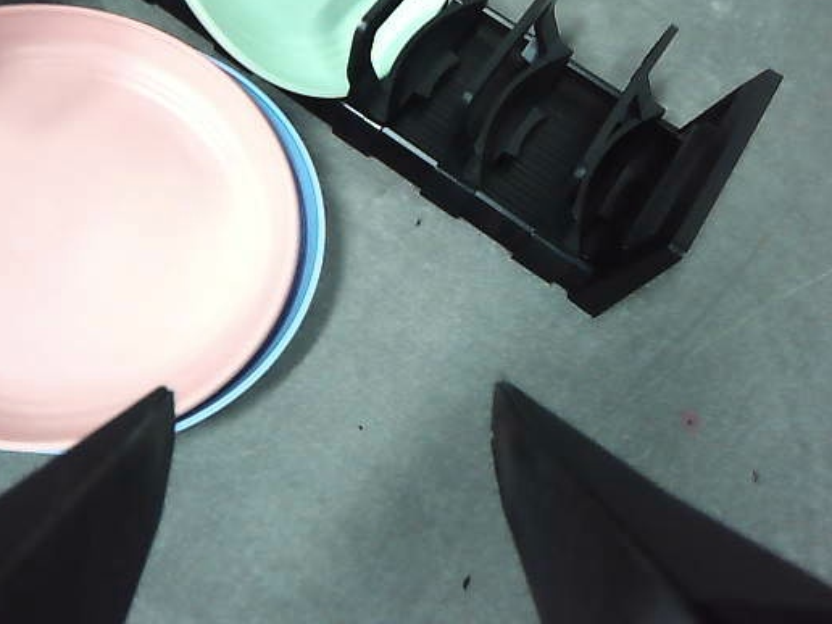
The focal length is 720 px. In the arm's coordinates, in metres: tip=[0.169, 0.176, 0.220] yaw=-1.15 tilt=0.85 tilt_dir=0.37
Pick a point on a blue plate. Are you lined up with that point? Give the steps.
Blue plate: pixel (313, 220)
Going straight down, the gripper lands at: (295, 531)
Offset right in the picture: about 0.003 m
Offset up in the picture: about 0.129 m
Picture right, in the arm's axes = (cos(yaw), sin(yaw)) = (cos(-1.15), sin(-1.15)) = (0.408, -0.913)
Picture up, in the arm's axes = (-sin(yaw), cos(yaw)) = (0.913, 0.408)
Move = offset right * picture right + offset up * picture up = 0.003 * (0.408, -0.913) + 0.129 * (0.913, 0.408) = (0.119, 0.050) m
Target = tip + move = (0.169, 0.176) + (0.119, 0.050) = (0.288, 0.226) m
Length of the move = sqrt(0.119^2 + 0.050^2) = 0.129 m
Lined up (within 0.02 m)? 0.129 >= 0.02, so no
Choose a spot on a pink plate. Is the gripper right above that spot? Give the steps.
Pink plate: pixel (55, 224)
Going straight down, the gripper lands at: (295, 531)
Offset right in the picture: about -0.115 m
Offset up in the picture: about 0.127 m
Picture right, in the arm's axes = (cos(yaw), sin(yaw)) = (cos(-1.15), sin(-1.15)) = (0.408, -0.913)
Picture up, in the arm's axes = (-sin(yaw), cos(yaw)) = (0.913, 0.408)
Move = offset right * picture right + offset up * picture up = -0.115 * (0.408, -0.913) + 0.127 * (0.913, 0.408) = (0.069, 0.157) m
Target = tip + move = (0.169, 0.176) + (0.069, 0.157) = (0.238, 0.333) m
Length of the move = sqrt(0.069^2 + 0.157^2) = 0.171 m
Lined up (within 0.02 m)? 0.171 >= 0.02, so no
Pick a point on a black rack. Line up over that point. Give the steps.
Black rack: pixel (521, 133)
Going straight down, the gripper lands at: (295, 531)
Offset right in the picture: about 0.111 m
Offset up in the picture: about 0.194 m
Picture right, in the arm's axes = (cos(yaw), sin(yaw)) = (cos(-1.15), sin(-1.15)) = (0.408, -0.913)
Picture up, in the arm's axes = (-sin(yaw), cos(yaw)) = (0.913, 0.408)
Move = offset right * picture right + offset up * picture up = 0.111 * (0.408, -0.913) + 0.194 * (0.913, 0.408) = (0.222, -0.022) m
Target = tip + move = (0.169, 0.176) + (0.222, -0.022) = (0.391, 0.154) m
Length of the move = sqrt(0.222^2 + (-0.022)^2) = 0.223 m
Lined up already (within 0.02 m)? 0.223 >= 0.02, so no
